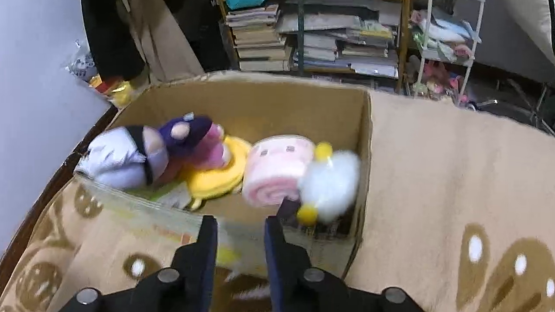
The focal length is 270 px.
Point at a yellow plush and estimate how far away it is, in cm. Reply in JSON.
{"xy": [213, 183], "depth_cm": 27.1}
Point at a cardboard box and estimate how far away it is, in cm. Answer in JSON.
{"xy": [254, 106], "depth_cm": 26.9}
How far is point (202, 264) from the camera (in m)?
0.09
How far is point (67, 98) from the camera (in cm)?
99.6
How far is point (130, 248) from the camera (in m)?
0.28
